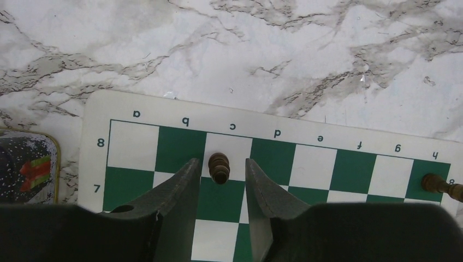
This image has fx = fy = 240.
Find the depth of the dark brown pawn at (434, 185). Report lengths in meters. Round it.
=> roughly 0.20 metres
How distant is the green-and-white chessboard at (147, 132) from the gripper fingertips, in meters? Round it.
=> roughly 0.07 metres
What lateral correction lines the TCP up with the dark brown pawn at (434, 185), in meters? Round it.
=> right: 0.18 metres
